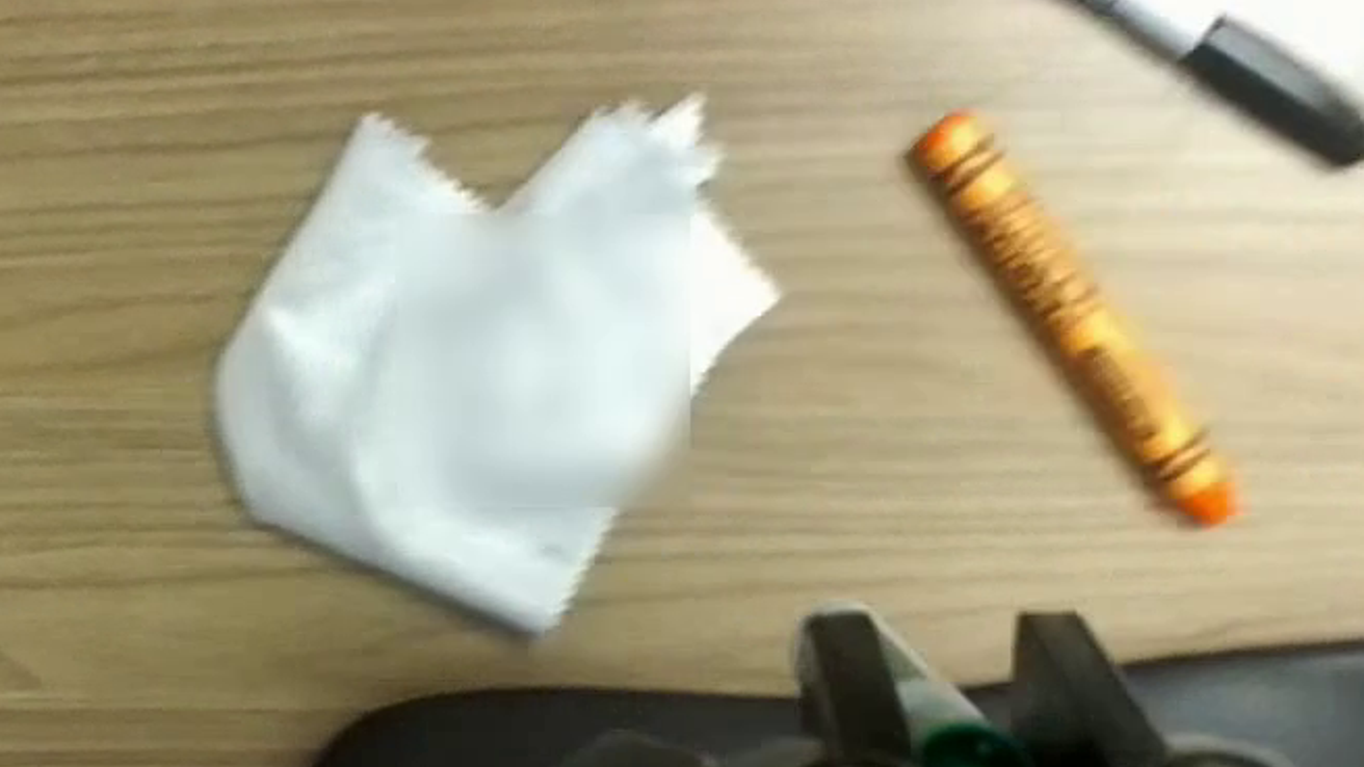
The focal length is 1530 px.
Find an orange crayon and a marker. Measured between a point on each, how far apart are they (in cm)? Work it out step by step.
Orange crayon: at (957, 156), depth ≈ 36.6 cm
Marker: at (1252, 73), depth ≈ 35.9 cm
Difference across the image ≈ 7.0 cm
Depth difference = 36.6 − 35.9 = 0.7 cm
Distance = √(difference across the image² + depth difference²) = √(7.0² + 0.7²) = 7.0 cm
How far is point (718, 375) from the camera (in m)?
0.388
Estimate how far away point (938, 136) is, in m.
0.366
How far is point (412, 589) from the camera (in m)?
0.407
